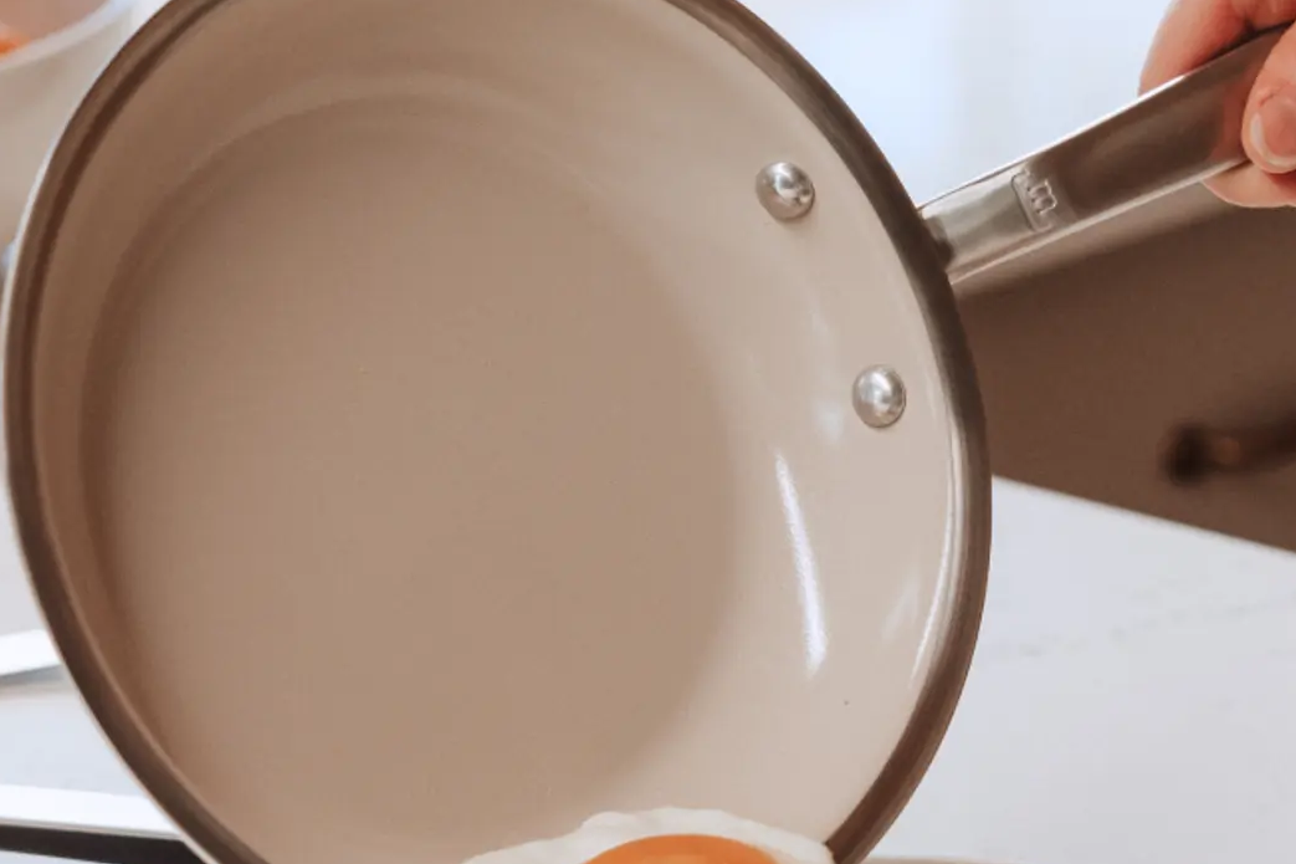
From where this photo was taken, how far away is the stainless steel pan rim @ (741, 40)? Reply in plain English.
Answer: The distance between the lens and the stainless steel pan rim @ (741, 40) is 39.5 inches.
